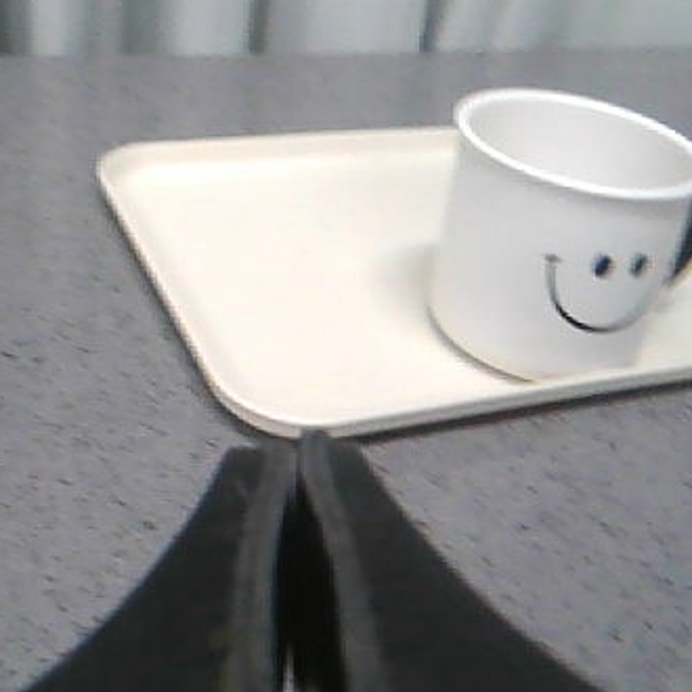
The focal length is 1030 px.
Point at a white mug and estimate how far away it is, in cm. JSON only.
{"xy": [579, 200], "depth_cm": 35.0}
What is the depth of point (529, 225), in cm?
36.3
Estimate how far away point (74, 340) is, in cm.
38.8
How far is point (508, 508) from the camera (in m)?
0.340
